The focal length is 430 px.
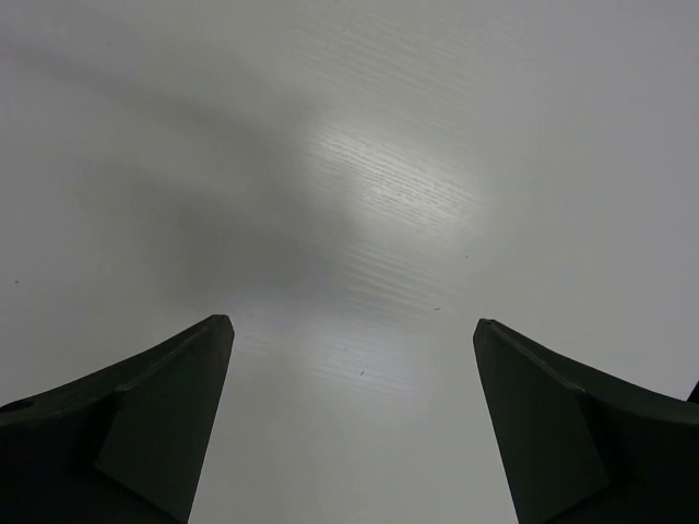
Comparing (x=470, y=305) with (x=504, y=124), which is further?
(x=470, y=305)

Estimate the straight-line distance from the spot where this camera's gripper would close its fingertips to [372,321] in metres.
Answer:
0.138

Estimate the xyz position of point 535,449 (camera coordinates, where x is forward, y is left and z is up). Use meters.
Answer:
(0.099, -0.041, -0.042)

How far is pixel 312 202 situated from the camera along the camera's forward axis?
0.259m

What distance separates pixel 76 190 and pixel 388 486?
11.36 inches

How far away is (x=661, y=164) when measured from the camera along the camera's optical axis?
28.8cm

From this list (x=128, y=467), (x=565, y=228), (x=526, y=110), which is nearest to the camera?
(x=128, y=467)

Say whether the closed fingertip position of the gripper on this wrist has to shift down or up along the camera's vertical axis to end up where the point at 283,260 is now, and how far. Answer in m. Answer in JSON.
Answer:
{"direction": "up", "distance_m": 0.026}

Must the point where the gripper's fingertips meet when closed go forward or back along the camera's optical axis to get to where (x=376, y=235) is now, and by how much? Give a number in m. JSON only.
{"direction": "forward", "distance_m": 0.121}

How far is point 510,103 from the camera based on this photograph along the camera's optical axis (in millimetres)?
261

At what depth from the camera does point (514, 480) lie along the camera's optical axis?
11.2cm

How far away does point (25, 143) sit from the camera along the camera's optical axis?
22.7 centimetres

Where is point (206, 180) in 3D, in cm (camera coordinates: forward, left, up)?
(24.6, 8.7, 5.0)

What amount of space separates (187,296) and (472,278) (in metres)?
0.183

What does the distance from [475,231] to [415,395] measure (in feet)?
0.402

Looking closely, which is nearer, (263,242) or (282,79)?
(282,79)

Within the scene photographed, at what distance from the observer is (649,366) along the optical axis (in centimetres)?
33.1

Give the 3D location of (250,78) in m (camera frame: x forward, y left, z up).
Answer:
(0.236, 0.059, 0.104)

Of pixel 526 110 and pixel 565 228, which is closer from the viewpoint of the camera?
pixel 526 110

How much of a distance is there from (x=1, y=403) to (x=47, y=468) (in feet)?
0.892

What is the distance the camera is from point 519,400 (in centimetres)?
10.9

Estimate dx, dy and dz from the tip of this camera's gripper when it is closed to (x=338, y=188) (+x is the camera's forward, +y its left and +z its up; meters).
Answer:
(0.110, 0.009, 0.069)

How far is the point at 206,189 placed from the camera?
24.8 centimetres

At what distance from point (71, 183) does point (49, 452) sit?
0.723ft

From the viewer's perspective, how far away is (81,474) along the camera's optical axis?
0.069 m

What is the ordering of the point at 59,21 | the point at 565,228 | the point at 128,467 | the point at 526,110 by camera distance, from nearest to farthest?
the point at 128,467, the point at 59,21, the point at 526,110, the point at 565,228

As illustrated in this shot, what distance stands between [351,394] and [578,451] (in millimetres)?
228
